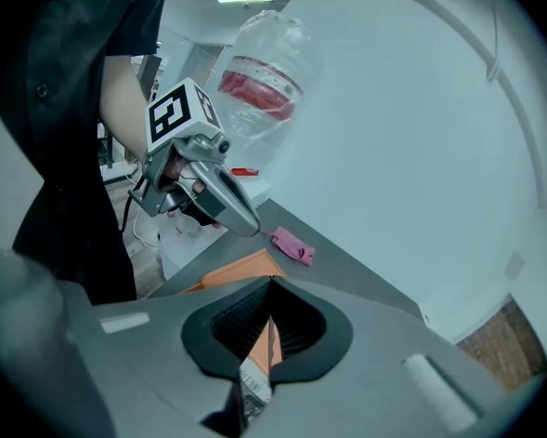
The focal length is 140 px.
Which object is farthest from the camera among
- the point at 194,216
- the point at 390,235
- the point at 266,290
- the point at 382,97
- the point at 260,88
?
the point at 390,235

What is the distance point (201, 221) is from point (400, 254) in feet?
2.636

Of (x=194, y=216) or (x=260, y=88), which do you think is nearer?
(x=194, y=216)

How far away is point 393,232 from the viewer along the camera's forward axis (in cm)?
50.7

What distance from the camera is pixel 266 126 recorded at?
0.292 meters

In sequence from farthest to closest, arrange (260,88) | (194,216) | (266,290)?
1. (260,88)
2. (194,216)
3. (266,290)

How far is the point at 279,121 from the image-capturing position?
295 millimetres

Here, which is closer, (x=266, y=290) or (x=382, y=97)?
(x=266, y=290)

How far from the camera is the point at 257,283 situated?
101 mm

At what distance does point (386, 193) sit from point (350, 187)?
6.03 inches

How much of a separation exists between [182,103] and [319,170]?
0.516 meters

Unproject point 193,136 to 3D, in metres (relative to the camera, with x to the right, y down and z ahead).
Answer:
(-0.088, -0.089, 0.128)

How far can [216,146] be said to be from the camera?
16.0cm

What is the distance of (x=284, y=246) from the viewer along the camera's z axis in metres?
0.422

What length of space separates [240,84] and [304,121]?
328mm

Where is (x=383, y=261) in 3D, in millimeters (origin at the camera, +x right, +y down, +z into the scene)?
(533, 216, 573)

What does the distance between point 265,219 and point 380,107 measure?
59.7cm

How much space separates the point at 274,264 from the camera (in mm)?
275

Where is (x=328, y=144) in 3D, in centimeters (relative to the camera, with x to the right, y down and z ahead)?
(21.0, -28.3, 47.6)

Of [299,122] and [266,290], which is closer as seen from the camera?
[266,290]

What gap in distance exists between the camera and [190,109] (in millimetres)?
104

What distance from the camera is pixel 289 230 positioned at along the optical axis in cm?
53.4

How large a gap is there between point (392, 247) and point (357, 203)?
0.289 metres
